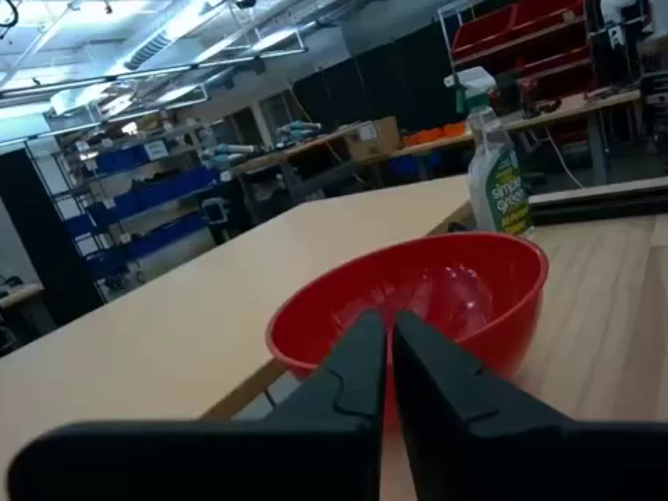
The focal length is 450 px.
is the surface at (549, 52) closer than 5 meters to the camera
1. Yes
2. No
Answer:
1.
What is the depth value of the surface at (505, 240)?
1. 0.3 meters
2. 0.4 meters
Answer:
2.
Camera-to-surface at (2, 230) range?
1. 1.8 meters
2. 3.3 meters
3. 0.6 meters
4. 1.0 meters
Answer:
2.
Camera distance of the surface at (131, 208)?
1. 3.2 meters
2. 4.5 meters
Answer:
2.
